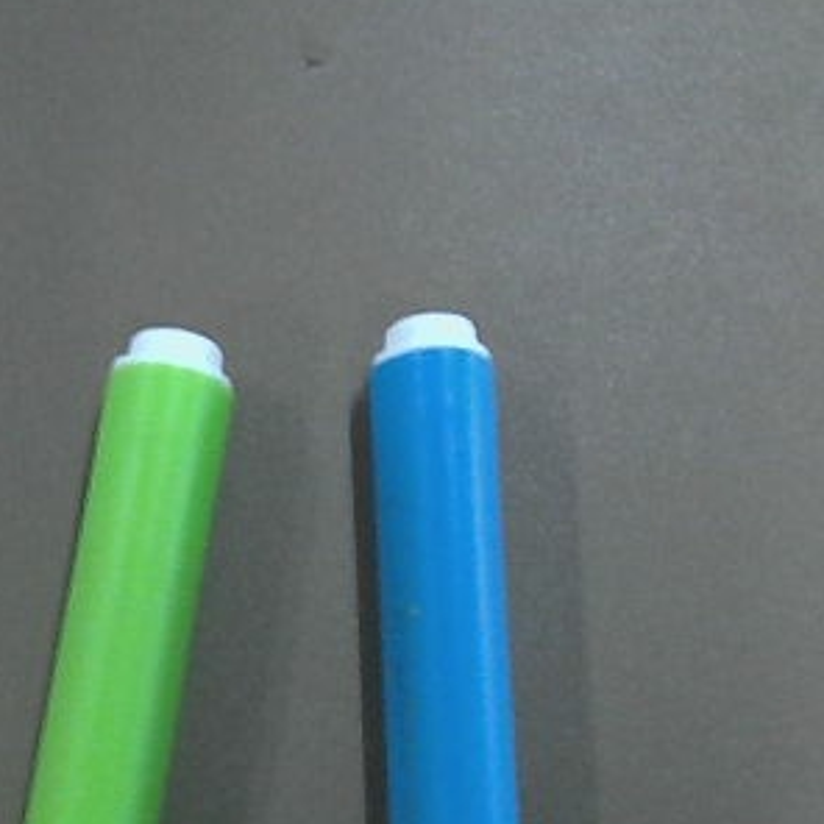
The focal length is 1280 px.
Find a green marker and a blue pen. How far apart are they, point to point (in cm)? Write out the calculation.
Green marker: pixel (112, 769), depth ≈ 14.4 cm
Blue pen: pixel (449, 769), depth ≈ 14.3 cm
Offset across the image ≈ 3.8 cm
Depth offset = 14.4 − 14.3 = 0.1 cm
Distance = √(offset across the image² + depth offset²) = √(3.8² + 0.1²) = 3.8 cm
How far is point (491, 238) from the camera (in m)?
0.172
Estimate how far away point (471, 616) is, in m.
0.147
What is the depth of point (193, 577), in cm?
15.2
